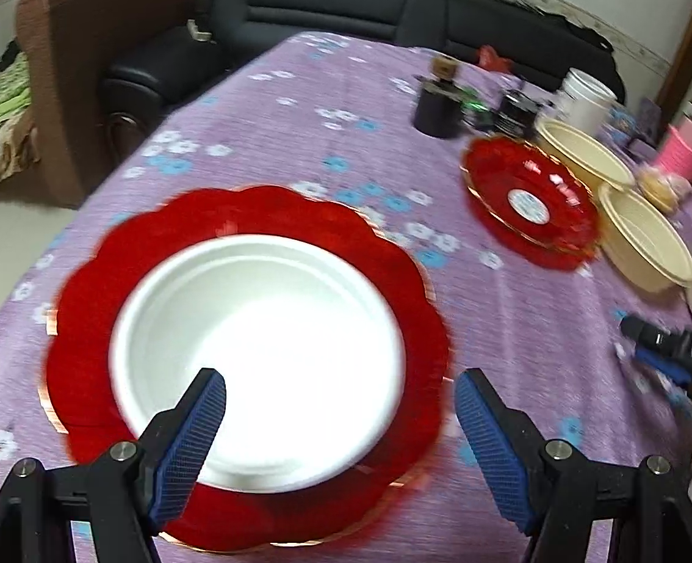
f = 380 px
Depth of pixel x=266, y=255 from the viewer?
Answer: 20.1 centimetres.
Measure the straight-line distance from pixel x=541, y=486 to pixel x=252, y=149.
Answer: 33.5 centimetres.
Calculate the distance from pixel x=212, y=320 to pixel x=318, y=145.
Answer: 22.0 centimetres.
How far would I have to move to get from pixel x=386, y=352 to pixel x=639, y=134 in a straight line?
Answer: 69.6 centimetres.
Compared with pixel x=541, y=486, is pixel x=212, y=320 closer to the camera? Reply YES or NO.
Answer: NO.
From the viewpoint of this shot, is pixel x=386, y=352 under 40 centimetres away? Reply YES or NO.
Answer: YES.
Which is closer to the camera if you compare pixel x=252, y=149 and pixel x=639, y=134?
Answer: Pixel x=252, y=149.
